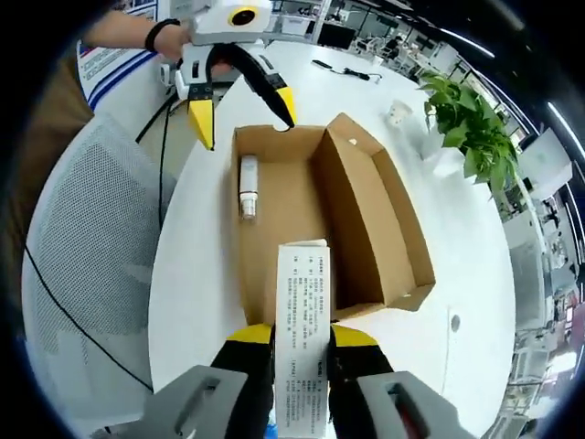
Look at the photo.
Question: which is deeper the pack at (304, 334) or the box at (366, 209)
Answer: box

